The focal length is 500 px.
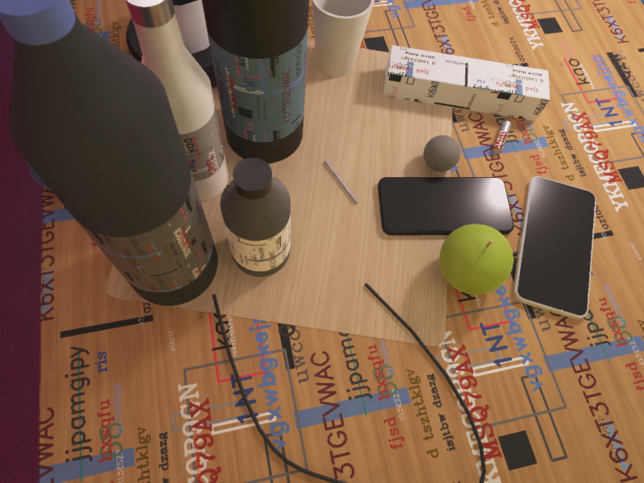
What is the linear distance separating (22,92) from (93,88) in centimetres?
3.5

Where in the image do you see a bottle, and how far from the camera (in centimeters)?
[257, 218], 39.9 centimeters

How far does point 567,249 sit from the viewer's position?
0.52m

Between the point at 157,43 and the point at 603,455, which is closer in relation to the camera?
the point at 157,43

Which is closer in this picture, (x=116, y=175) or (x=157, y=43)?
(x=116, y=175)

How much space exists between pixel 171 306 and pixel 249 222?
13.9 cm

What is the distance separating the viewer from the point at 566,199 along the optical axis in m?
0.55

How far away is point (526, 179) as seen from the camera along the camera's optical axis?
56.8 cm

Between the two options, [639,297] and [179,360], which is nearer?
[179,360]

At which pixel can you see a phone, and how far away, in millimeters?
(555, 248), 523 millimeters

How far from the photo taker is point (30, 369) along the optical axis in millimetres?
892

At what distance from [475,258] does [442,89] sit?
0.23 metres

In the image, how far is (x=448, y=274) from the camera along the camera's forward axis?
18.66 inches

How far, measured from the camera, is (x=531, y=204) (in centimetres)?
54.4

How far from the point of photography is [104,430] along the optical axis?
430 millimetres

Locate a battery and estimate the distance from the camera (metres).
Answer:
[501, 137], 0.578 metres

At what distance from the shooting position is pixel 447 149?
0.53 m

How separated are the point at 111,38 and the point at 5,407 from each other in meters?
0.59

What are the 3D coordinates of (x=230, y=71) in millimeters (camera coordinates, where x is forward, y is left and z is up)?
(434, 80, 148)

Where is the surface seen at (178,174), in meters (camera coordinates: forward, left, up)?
(0.326, 0.094, 0.044)
